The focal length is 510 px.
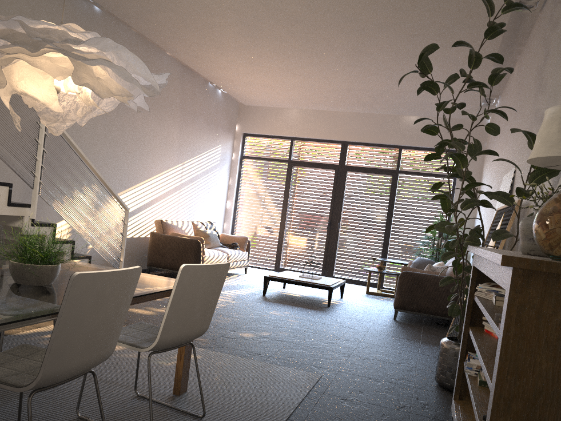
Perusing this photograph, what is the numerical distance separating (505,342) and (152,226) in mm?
7199

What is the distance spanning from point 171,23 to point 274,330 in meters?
4.02

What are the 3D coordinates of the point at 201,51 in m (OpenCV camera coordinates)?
(-1.15, -2.30, 7.50)

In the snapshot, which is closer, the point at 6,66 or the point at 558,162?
the point at 558,162

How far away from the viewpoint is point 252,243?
36.7 ft

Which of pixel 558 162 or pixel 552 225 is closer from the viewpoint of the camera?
pixel 552 225

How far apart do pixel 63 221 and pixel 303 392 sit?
423 cm

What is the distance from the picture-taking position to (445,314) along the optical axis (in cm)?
661

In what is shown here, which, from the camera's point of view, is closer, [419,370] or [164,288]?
[164,288]

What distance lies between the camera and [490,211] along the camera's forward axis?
707 centimetres

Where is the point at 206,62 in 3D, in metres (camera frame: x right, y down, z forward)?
(-1.16, -2.29, 8.02)

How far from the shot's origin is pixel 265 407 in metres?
3.10

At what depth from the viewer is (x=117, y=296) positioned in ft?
6.66

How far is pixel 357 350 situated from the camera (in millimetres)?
4882

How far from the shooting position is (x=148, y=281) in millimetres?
3037

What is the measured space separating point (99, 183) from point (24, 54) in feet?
11.1

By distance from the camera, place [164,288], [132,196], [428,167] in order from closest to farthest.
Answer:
1. [164,288]
2. [132,196]
3. [428,167]

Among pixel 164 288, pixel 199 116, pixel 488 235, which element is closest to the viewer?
pixel 164 288

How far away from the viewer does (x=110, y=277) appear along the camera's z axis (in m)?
1.94

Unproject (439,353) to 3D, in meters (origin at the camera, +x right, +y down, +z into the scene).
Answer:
(1.29, 1.16, 4.06)

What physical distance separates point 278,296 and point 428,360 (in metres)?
3.08

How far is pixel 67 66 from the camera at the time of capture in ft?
7.74

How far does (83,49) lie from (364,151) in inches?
331
